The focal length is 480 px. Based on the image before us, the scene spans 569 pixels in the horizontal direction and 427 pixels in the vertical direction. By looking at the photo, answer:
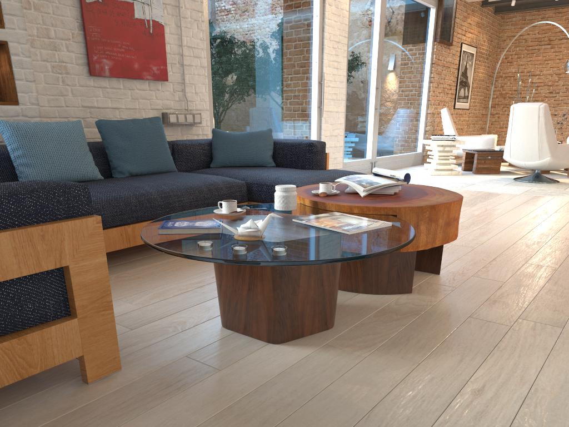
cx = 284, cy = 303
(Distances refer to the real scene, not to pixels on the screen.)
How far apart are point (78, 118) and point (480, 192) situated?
4.36 metres

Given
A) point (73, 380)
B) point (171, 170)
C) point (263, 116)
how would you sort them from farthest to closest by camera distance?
point (263, 116) > point (171, 170) > point (73, 380)

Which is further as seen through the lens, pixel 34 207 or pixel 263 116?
pixel 263 116

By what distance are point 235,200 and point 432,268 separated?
120cm

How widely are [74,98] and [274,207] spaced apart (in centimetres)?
225

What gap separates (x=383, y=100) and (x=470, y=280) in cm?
584

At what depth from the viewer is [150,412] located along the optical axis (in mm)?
1436

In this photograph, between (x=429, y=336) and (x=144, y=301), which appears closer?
(x=429, y=336)

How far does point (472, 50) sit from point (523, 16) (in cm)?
210

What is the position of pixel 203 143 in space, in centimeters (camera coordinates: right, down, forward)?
(-70, -137, 414)

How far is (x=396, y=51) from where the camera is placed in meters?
7.55

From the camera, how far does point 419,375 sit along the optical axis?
1.64 meters

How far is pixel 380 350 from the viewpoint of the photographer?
1.82 meters

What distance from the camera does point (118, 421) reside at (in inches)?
54.8

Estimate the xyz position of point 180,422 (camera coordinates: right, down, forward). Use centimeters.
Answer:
(-30, 34, 139)

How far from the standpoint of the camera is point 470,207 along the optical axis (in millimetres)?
4758

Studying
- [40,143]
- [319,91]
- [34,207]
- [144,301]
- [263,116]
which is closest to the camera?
[34,207]

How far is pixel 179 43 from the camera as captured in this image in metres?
4.25

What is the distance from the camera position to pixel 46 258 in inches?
54.2

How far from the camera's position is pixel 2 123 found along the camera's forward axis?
2817 millimetres

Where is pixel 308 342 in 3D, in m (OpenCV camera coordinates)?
(0.09, 0.15, 1.88)

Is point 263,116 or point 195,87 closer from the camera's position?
point 195,87

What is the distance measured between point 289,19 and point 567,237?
3.87m
